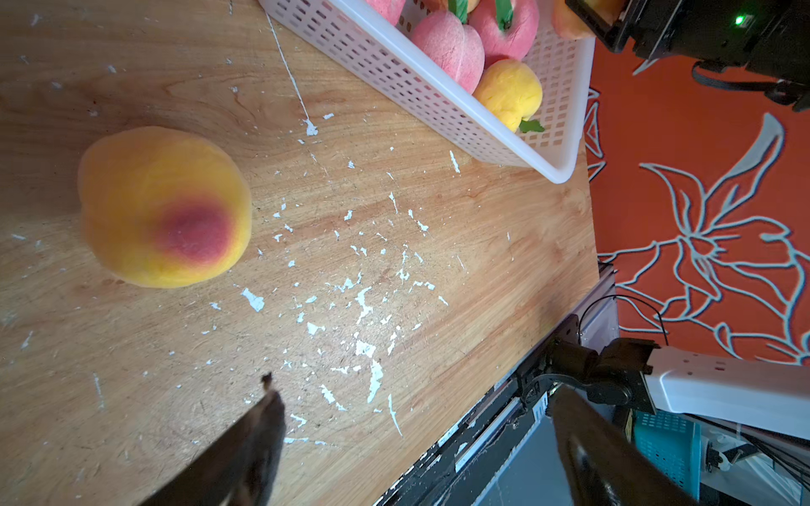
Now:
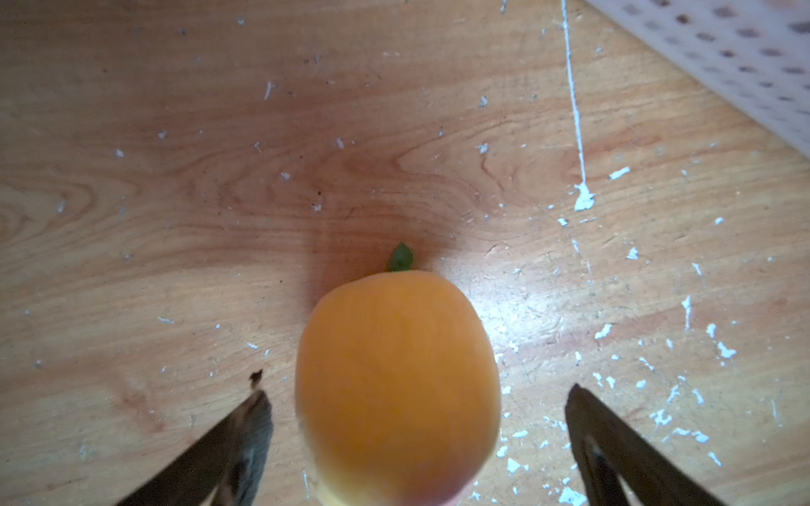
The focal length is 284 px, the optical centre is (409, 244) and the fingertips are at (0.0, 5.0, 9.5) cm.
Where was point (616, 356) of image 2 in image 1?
[362, 233]
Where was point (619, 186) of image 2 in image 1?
[330, 123]
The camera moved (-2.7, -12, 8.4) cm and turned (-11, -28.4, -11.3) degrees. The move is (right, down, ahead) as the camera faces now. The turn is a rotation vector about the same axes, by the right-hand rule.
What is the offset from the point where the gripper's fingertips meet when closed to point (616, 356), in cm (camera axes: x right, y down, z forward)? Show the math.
Match in image 1: (362, 233)
Lens distortion: small
Corrected for the turn = (362, 233) rotated by (11, 28.4, 11.3) degrees = (516, 180)
Shift in y = 180 - 356 = -176 px
Pixels from centre = 180 - 244 = -64 px
Depth = (focal length * move down - pixels from centre * move ahead) / shift = (284 * (-12) - (-64) * 8.4) / (-176) = (-3408 - (-537.6)) / (-176) = -2870.4 / (-176) = 16.3 cm
Right of the camera ≈ 11.9 cm
Down from the camera ≈ 6.0 cm
Offset = (right, down, depth) - fingertips = (11.9, 6.0, 16.3) - (0.0, 5.0, 9.5) = (11.9, 1.0, 6.8) cm
Between the fingers? no
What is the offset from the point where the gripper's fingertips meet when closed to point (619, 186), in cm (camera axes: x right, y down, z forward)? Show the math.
Match in image 1: (330, 123)
Lens distortion: small
Corrected for the turn = (330, 123) rotated by (11, 28.4, 11.3) degrees = (507, 50)
Shift in y = 50 - 186 = -136 px
Pixels from centre = 50 - 244 = -194 px
Depth = (focal length * move down - pixels from centre * move ahead) / shift = (284 * (-12) - (-194) * 8.4) / (-136) = (-3408 - (-1629.6)) / (-136) = -1778.4 / (-136) = 13.1 cm
Right of the camera ≈ 9.7 cm
Down from the camera ≈ -2.5 cm
Offset = (right, down, depth) - fingertips = (9.7, -2.5, 13.1) - (0.0, 5.0, 9.5) = (9.7, -7.5, 3.6) cm
Between the fingers? no
